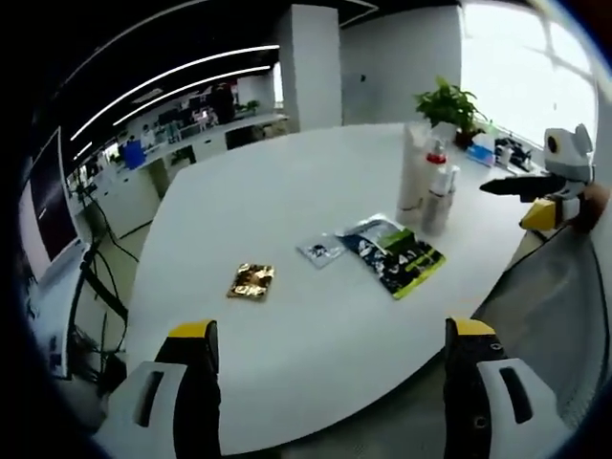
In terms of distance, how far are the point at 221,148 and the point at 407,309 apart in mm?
2375

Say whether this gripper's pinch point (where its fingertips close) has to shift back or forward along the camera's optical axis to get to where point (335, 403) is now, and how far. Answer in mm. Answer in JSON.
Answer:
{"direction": "forward", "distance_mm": 29}

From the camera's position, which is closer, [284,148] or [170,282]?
[170,282]

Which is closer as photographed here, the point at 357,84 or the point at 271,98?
the point at 357,84

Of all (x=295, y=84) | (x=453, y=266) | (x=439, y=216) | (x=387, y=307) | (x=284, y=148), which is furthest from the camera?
(x=295, y=84)

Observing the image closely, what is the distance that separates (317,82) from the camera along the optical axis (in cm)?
217.7

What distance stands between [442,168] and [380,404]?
1.087 feet

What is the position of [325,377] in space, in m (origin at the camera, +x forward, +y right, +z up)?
(0.177, 0.000, -0.150)

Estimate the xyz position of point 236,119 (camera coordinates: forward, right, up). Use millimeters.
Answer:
(2905, -1584, 2068)

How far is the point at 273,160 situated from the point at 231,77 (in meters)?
4.699

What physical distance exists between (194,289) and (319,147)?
71.5 cm

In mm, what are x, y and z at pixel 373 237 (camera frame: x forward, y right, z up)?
(334, 80, -3)

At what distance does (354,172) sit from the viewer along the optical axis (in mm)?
560

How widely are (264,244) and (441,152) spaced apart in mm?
351

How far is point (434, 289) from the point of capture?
249 mm

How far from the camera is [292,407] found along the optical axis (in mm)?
150

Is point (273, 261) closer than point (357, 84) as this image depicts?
Yes

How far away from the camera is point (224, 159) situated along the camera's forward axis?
0.827 metres

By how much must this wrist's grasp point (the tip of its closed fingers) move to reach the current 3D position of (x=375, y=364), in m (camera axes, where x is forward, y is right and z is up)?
(0.059, 0.056, -0.089)

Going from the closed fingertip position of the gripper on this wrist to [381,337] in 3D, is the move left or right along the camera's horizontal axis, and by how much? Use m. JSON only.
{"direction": "right", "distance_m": 0.066}

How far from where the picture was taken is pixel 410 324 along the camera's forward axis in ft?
0.705

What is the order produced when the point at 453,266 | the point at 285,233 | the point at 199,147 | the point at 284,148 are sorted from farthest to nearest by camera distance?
the point at 199,147, the point at 284,148, the point at 285,233, the point at 453,266

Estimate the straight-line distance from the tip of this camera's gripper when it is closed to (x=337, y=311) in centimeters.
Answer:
12.6

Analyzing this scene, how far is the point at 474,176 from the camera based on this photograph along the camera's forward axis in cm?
55.3

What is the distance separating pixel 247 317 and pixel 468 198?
0.557 m

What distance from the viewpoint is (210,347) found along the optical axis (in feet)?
0.239

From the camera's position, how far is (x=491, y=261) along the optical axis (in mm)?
270
